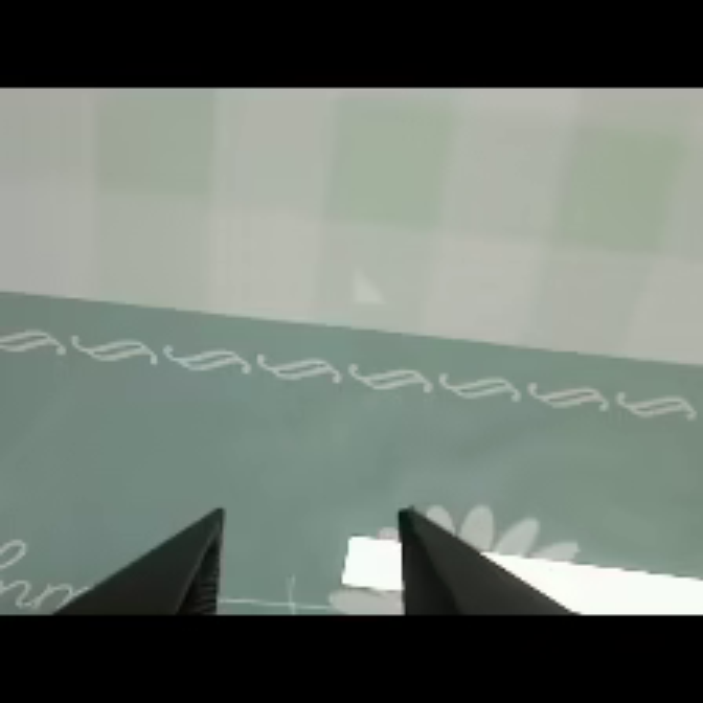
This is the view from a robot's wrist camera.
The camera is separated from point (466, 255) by 27 cm.
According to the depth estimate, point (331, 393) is 29 cm from the camera.
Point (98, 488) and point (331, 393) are 11 cm apart.
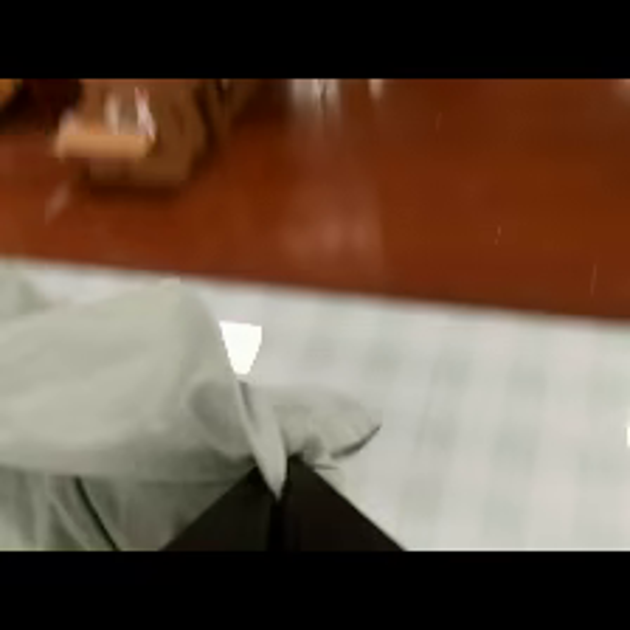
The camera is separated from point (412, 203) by 91 cm.
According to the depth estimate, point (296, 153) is 104 cm from the camera.
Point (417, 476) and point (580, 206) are 44 cm apart.
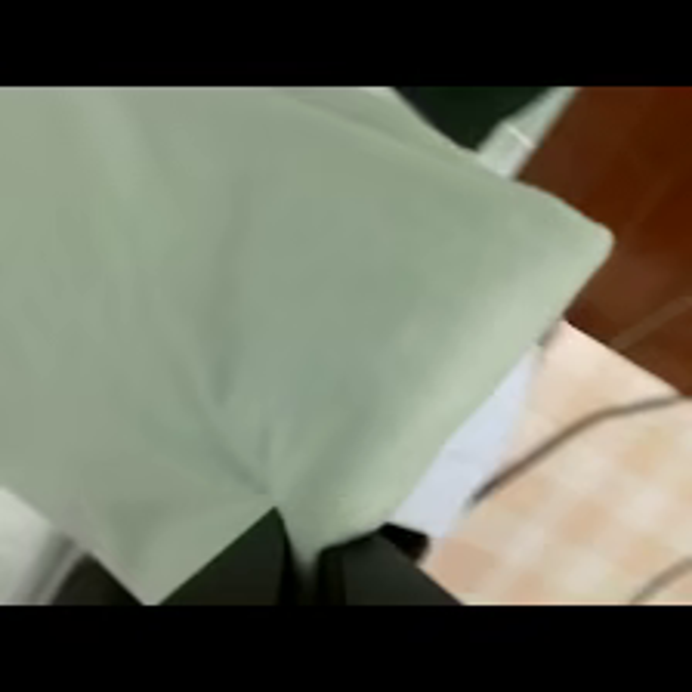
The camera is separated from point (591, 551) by 54 cm.
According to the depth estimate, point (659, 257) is 140 cm from the camera.
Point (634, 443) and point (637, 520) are 7 cm apart.
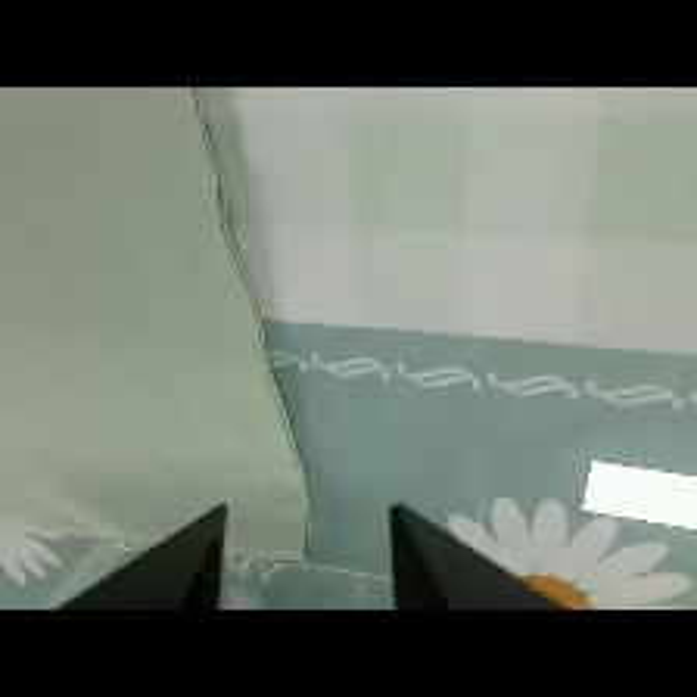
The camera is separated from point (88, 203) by 29 cm.
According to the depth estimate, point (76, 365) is 34 cm from the camera.
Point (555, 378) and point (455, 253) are 6 cm apart.
